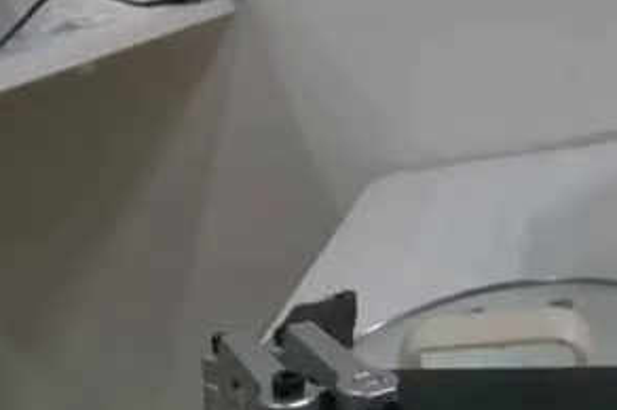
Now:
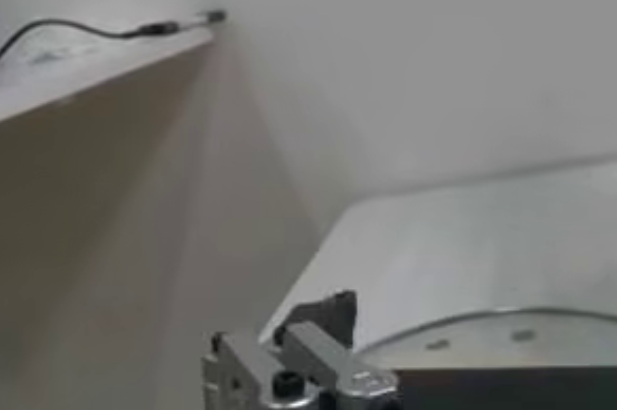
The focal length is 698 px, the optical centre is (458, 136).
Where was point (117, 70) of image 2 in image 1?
[140, 38]
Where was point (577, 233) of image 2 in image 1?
[605, 206]
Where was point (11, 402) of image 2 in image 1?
[29, 374]
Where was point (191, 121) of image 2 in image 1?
[211, 93]
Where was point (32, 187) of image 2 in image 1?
[51, 158]
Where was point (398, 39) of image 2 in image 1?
[422, 11]
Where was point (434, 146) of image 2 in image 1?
[456, 121]
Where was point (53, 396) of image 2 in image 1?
[71, 368]
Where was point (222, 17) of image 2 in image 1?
out of view
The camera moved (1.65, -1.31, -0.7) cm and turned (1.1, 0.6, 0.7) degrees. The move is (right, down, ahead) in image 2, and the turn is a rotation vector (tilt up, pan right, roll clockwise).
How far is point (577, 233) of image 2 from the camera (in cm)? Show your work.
In image 1: (605, 206)
Lens distortion: small
With the camera's turn undone = (605, 206) rotated by (-1.1, -0.6, -0.7) degrees = (599, 218)
Shift in x = 599 - 577 = 22 px
Pixels from centre = 599 - 458 = 141 px
Depth = (focal length * move right - pixels from centre * move ahead) / shift = (698 * 1.65 - 141 * (-0.7)) / 22 = (1151.7 - (-98.7)) / 22 = 1250.4 / 22 = 56.8 cm
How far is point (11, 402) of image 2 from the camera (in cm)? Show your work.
In image 1: (29, 374)
Lens distortion: small
With the camera's turn undone = (29, 374) rotated by (-1.1, -0.6, -0.7) degrees = (19, 396)
Shift in x = 19 - 11 = 8 px, too small to triangulate
Estimated depth ~ 100.4 cm
